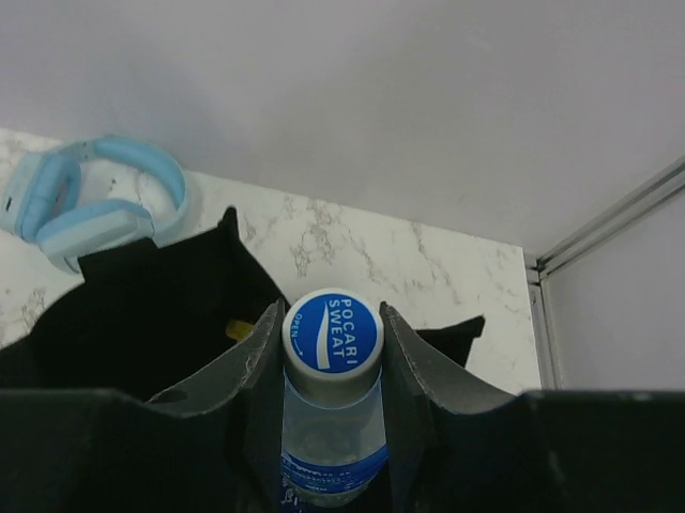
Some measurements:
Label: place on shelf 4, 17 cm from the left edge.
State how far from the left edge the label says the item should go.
17 cm

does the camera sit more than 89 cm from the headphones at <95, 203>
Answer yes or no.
No

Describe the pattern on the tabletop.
It has grey, marble-like veins on a white background.

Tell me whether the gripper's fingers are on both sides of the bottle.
Yes, there is a finger on each side of the bottle.

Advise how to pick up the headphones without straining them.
Lift gently by the headband.

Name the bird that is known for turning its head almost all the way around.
The owl

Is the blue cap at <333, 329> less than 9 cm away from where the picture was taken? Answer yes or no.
No

